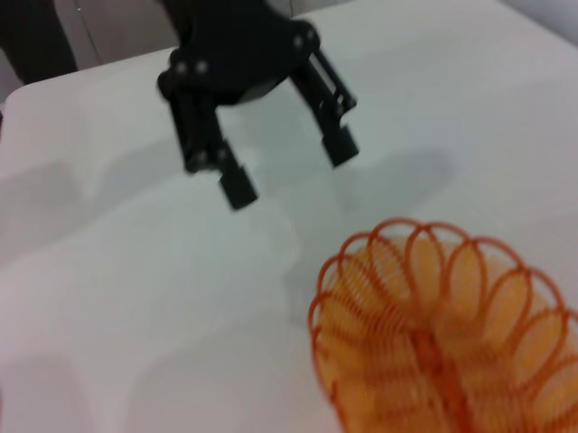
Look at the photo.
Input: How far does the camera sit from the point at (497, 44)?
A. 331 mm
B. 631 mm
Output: B
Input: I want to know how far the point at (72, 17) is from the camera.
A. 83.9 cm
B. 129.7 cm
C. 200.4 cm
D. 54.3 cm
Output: C
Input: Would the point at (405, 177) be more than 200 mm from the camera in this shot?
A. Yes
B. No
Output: A
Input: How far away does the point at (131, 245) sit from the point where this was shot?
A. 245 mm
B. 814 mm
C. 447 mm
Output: C
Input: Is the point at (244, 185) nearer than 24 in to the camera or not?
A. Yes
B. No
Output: A
